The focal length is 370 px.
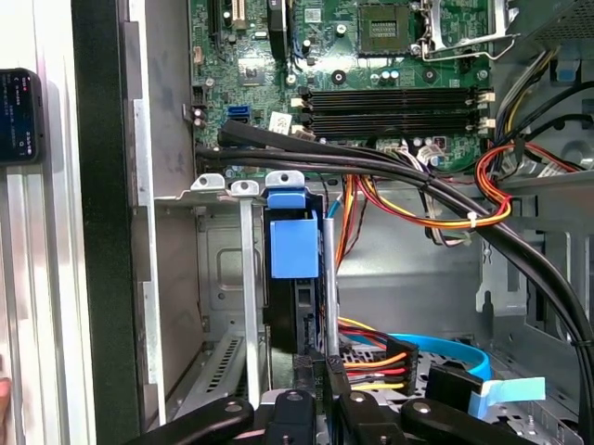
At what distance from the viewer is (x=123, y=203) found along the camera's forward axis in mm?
147

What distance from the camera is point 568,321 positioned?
193 millimetres

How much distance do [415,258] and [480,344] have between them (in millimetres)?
94

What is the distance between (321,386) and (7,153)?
0.325 m

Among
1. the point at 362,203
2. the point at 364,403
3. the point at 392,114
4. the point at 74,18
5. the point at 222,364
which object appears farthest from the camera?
the point at 362,203

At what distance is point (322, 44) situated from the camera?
300 millimetres

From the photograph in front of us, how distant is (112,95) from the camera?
145mm

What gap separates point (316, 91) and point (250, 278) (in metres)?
0.191

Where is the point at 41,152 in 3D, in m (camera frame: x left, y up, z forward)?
(0.219, 0.063, 0.310)

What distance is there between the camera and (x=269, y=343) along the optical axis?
0.169 metres

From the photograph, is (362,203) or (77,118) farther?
(362,203)

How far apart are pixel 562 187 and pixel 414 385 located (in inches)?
6.13

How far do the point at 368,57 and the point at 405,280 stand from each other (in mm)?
192

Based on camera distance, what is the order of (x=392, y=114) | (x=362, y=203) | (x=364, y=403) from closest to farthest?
(x=364, y=403)
(x=392, y=114)
(x=362, y=203)

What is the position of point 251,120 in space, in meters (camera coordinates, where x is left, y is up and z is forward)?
(0.037, 0.086, 0.300)

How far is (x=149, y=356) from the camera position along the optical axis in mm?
155

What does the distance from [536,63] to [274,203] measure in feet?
0.872

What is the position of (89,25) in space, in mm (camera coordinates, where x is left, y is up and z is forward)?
(82, 80, 144)

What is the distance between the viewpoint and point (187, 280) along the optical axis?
0.279 m

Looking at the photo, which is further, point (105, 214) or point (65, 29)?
point (65, 29)

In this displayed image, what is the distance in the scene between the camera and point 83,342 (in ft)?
1.067

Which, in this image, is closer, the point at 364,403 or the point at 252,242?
the point at 364,403

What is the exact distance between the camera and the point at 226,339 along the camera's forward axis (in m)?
0.303
